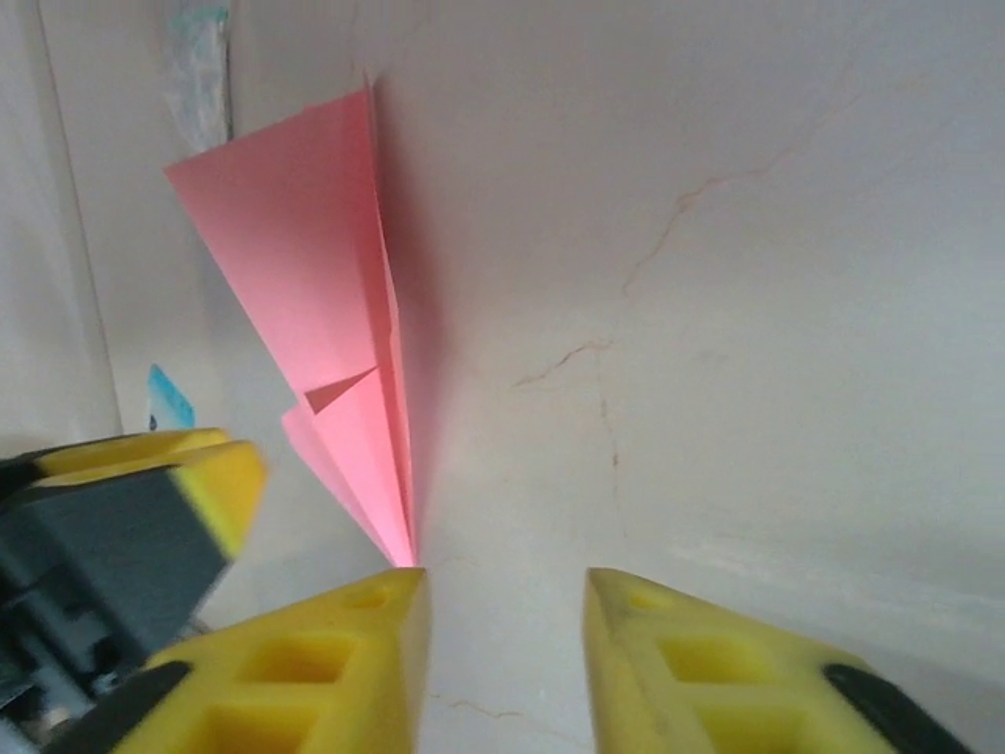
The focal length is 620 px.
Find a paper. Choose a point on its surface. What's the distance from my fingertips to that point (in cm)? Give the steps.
Where the fingertips would meet: pixel (508, 597), depth ≈ 9.4 cm
Paper: pixel (280, 200), depth ≈ 22.6 cm
Forward = object depth − fingertip depth = 22.6 − 9.4 = 13.2 cm
Right of the fingertips ≈ -8.2 cm
Down from the fingertips ≈ -9.9 cm
Straight-line distance = √(forward² + right² + down²) = √(13.2² + (-8.2)² + (-9.9)²) = 18.4 cm
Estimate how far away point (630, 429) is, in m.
0.179
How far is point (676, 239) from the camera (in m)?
0.159
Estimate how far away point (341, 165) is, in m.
0.233
